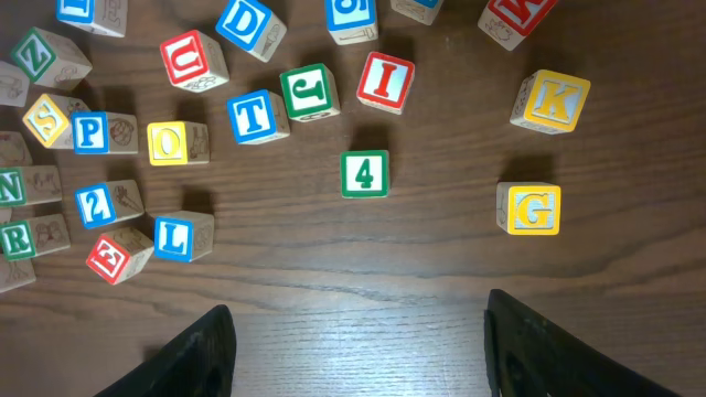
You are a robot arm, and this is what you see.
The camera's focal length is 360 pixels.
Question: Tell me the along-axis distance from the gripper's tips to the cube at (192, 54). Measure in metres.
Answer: About 0.185 metres.

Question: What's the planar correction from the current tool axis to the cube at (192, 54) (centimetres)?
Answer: Left 10.7 centimetres; up 5.9 centimetres.

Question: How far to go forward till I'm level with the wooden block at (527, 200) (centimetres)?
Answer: About 12.5 centimetres.

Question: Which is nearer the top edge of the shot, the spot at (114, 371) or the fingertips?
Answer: The fingertips.

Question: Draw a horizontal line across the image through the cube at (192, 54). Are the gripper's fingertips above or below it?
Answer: Below.

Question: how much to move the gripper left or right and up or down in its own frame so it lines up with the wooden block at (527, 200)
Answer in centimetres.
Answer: Right 10.7 centimetres; down 2.0 centimetres.

